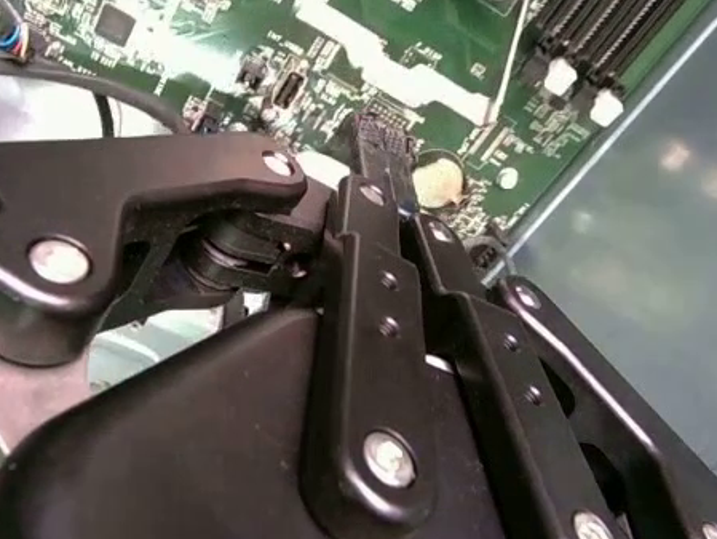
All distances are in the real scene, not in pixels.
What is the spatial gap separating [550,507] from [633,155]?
16.8 cm

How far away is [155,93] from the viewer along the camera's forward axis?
21.1 cm

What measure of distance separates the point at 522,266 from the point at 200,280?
0.516 ft

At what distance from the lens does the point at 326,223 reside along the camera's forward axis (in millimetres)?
123

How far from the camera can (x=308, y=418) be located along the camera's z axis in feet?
0.247

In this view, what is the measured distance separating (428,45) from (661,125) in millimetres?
80

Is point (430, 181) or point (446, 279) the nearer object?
point (446, 279)

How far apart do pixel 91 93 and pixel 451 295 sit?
0.558ft

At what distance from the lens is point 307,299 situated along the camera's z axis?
10.6 centimetres

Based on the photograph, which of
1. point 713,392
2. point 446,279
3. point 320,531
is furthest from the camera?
point 713,392

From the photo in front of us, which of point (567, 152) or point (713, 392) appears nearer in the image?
point (713, 392)

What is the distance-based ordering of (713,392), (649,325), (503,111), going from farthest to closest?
(503,111) > (649,325) > (713,392)

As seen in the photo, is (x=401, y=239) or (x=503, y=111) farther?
(x=503, y=111)

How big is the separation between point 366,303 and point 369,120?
0.302 feet

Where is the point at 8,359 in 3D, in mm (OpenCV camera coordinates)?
(-39, 10, 68)

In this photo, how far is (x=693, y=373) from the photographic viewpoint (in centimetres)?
15.7

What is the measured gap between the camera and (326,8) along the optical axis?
200 millimetres

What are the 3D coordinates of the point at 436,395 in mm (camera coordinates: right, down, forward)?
(11, 18, 94)

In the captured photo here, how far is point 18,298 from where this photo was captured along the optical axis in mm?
64

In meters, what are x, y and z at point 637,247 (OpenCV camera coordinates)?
(0.084, -0.007, 0.194)

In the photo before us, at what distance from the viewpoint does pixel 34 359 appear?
6.9 centimetres

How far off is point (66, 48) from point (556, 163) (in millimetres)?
178

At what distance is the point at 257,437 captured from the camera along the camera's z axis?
0.070 metres
